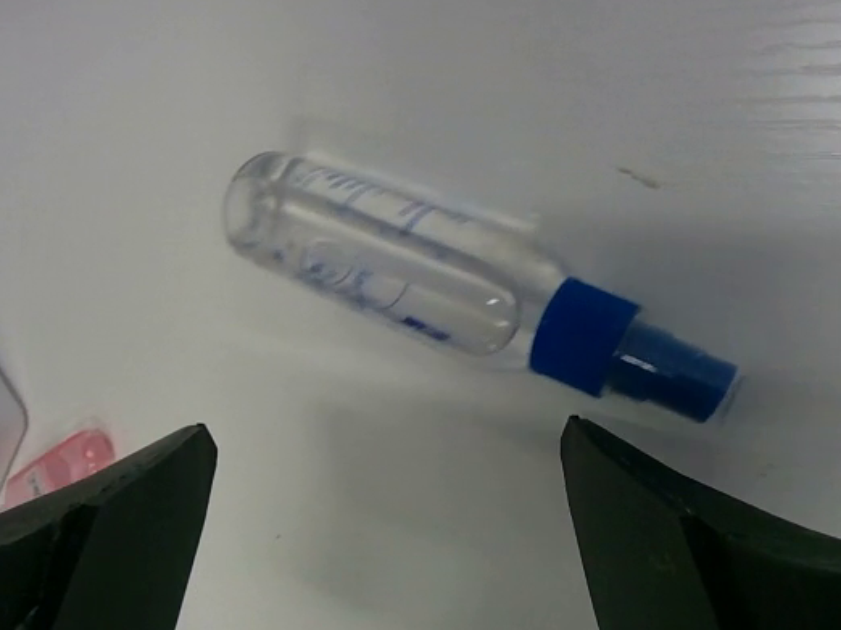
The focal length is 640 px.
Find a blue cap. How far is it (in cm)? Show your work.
Position in the image: (590, 345)
Edges: (541, 319), (725, 396)
Span in pixels = sqrt((725 - 541)^2 + (396 - 319)^2) = 199 px
True span: about 4.2 cm
Distance = focal length * true span / span in pixels = 640 * 4.2 / 199 = 13.5 cm
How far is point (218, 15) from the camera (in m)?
0.197
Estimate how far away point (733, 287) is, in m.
0.134
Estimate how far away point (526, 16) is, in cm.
14.7
